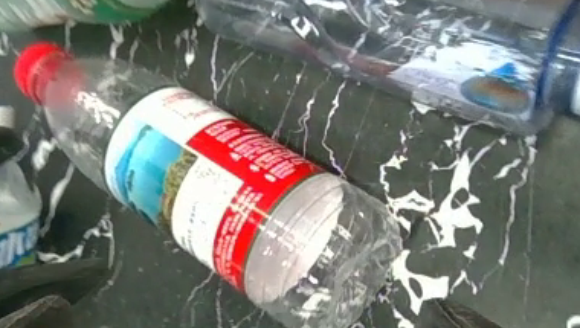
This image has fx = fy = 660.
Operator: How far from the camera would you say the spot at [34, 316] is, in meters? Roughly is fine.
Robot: ~0.12 meters.
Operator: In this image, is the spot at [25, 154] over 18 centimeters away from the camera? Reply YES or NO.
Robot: YES.
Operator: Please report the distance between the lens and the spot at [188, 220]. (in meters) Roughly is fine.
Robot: ~0.27 meters.
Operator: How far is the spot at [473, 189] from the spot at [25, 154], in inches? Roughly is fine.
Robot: ~11 inches.
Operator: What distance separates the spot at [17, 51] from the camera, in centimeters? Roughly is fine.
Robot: ~44 centimeters.
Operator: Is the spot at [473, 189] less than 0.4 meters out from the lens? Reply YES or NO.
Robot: YES.
